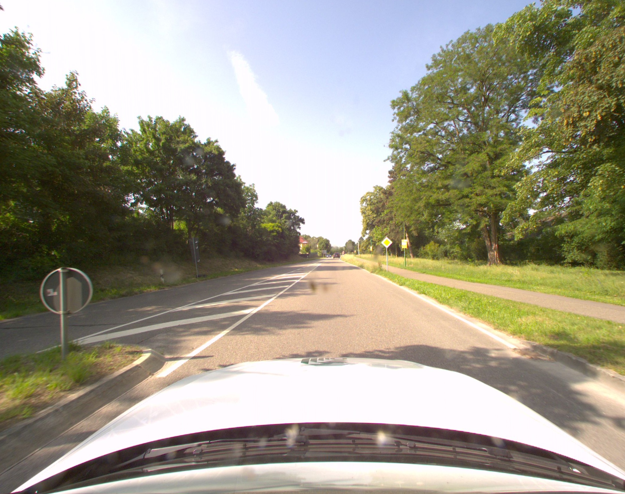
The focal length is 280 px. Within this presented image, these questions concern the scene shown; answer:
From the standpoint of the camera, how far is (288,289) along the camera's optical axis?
12333mm

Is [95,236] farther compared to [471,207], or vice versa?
[471,207]

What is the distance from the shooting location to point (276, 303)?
29.2 feet

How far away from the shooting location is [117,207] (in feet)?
50.6

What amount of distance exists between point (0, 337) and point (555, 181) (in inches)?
696

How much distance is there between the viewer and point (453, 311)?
7.40 metres

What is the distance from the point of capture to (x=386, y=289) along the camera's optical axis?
38.7ft

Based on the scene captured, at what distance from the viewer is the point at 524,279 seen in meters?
12.6

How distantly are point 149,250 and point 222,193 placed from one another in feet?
23.7

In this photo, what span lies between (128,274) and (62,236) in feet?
14.3

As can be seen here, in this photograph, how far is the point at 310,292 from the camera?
11277 mm

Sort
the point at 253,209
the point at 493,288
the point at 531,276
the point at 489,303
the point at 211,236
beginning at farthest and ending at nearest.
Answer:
the point at 253,209
the point at 211,236
the point at 531,276
the point at 493,288
the point at 489,303

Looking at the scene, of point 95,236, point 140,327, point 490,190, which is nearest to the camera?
point 140,327

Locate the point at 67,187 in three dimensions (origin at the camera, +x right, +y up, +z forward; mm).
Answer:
(-11648, 2773, 13773)

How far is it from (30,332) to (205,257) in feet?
78.4

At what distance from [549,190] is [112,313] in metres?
17.5

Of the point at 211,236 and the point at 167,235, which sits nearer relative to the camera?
the point at 167,235

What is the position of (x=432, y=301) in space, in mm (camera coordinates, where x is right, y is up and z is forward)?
(3782, -1714, 8780)

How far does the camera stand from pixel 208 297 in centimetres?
1073

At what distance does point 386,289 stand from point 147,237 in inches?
770

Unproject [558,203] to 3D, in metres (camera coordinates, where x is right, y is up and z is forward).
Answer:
(10.30, 1.79, 11.59)

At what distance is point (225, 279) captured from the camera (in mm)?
19943

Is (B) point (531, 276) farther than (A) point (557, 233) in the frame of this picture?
No
